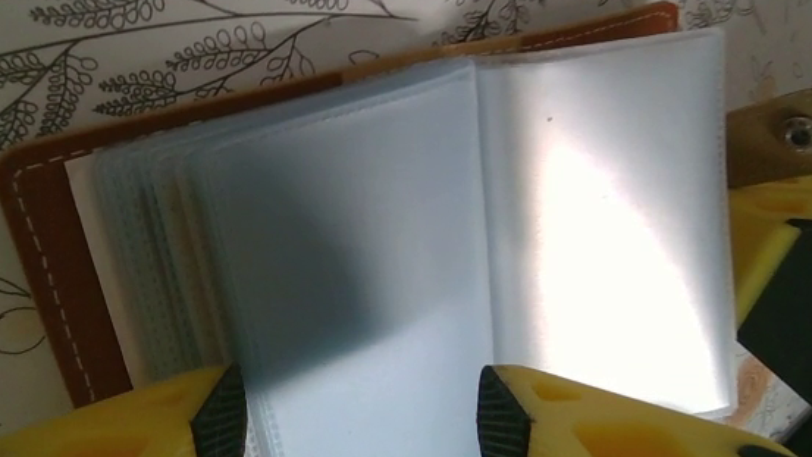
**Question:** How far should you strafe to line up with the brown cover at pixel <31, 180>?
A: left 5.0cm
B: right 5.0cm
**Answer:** A

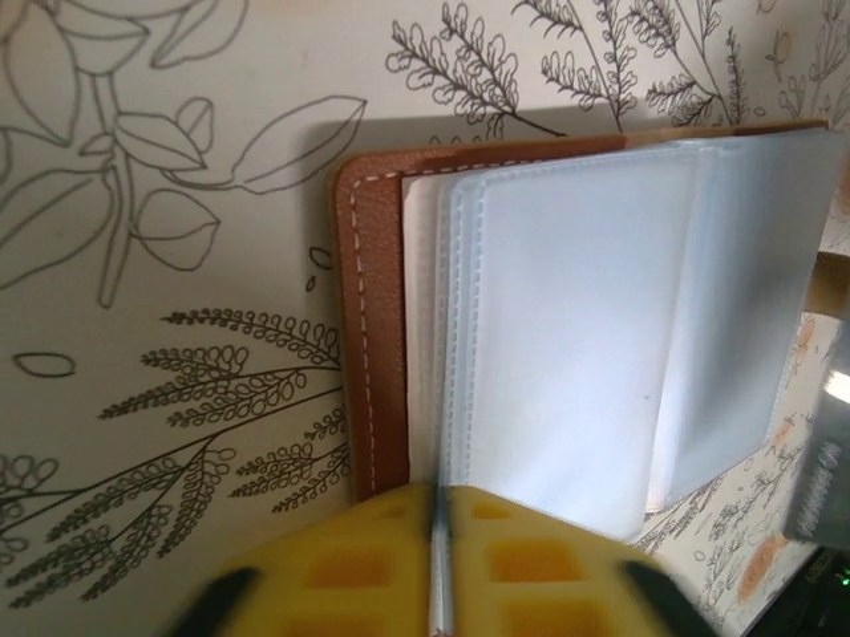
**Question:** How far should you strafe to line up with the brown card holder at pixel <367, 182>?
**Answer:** Left 1.0cm

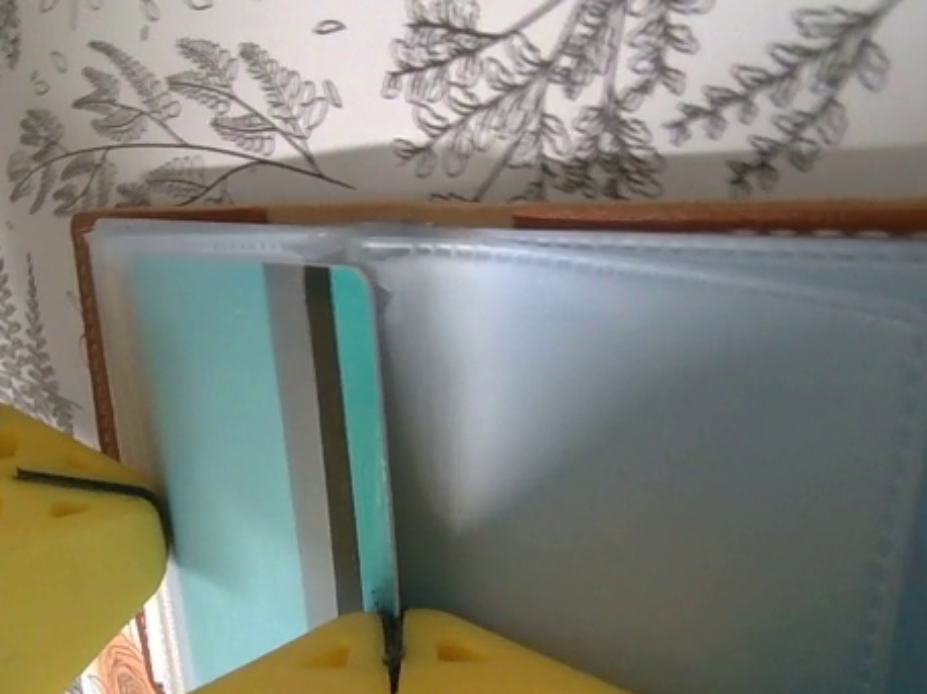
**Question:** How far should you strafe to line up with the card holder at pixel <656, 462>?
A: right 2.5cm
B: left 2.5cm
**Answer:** A

